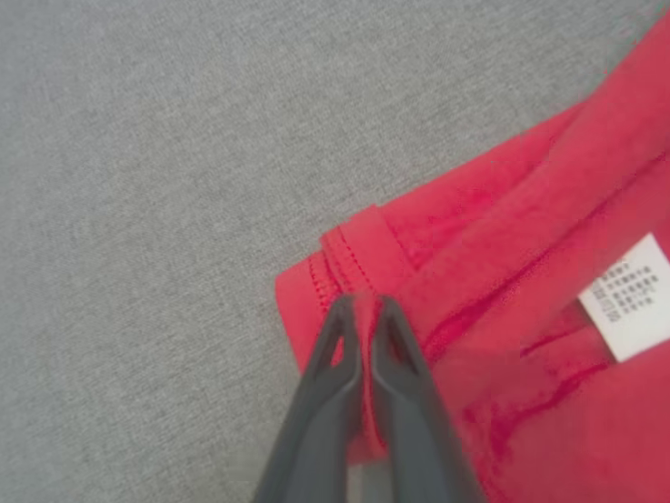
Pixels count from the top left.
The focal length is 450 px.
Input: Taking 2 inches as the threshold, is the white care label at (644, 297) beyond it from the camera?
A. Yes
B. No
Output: A
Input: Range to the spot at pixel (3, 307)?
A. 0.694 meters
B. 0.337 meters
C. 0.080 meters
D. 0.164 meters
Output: D
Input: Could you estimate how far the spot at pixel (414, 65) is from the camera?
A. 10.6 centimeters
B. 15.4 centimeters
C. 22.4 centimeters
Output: B
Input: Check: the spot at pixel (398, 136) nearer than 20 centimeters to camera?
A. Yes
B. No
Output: A
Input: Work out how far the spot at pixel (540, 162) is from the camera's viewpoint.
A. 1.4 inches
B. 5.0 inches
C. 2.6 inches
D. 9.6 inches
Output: B
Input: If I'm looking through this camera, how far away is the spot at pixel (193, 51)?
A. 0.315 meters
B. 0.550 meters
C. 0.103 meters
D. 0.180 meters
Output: D
